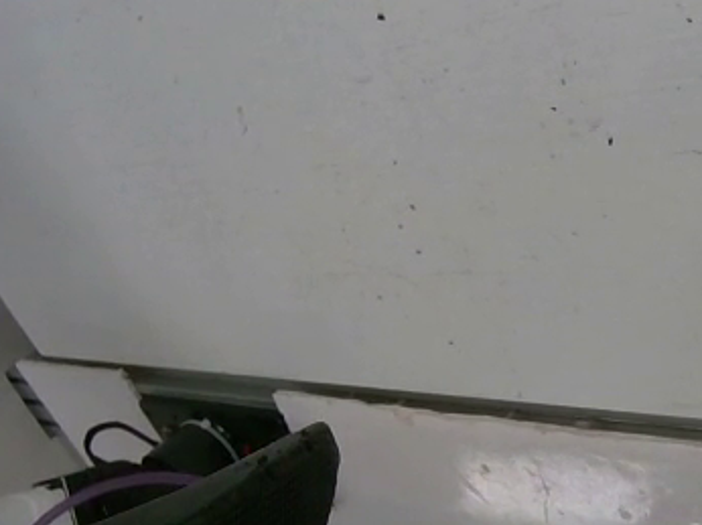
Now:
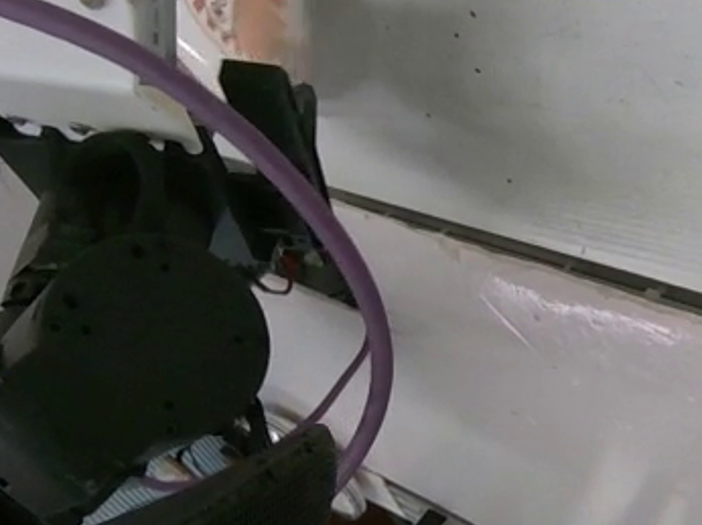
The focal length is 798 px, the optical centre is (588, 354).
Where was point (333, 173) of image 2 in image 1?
[301, 368]
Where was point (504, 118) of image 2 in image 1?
[443, 288]
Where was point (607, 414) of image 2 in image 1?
out of view
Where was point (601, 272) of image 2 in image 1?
[537, 414]
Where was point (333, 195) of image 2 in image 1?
[301, 388]
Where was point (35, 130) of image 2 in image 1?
moved
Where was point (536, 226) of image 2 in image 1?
[477, 379]
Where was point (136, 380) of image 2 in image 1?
moved
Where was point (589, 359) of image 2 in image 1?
[536, 501]
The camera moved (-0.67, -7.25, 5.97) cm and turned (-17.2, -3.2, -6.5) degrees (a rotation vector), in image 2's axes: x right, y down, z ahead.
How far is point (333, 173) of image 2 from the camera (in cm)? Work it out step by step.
In image 1: (301, 368)
Lens distortion: small
With the camera's turn undone = (301, 368) rotated by (17.2, 3.2, 6.5) degrees = (353, 93)
Shift in y = 93 - 173 = -80 px
Pixels from centre = 93 - 354 = -261 px
Depth = (focal length * move down - pixels from centre * move ahead) / shift = (798 * (-7.25) - (-261) * 5.97) / (-80) = (-5785.5 - (-1558.17)) / (-80) = -4227.33 / (-80) = 52.8 cm
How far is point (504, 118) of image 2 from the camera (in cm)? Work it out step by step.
In image 1: (443, 288)
Lens distortion: small
With the camera's turn undone = (443, 288) rotated by (17.2, 3.2, 6.5) degrees = (503, 20)
Shift in y = 20 - 118 = -98 px
Pixels from centre = 20 - 354 = -334 px
Depth = (focal length * move down - pixels from centre * move ahead) / shift = (798 * (-7.25) - (-334) * 5.97) / (-98) = (-5785.5 - (-1993.98)) / (-98) = -3791.52 / (-98) = 38.7 cm
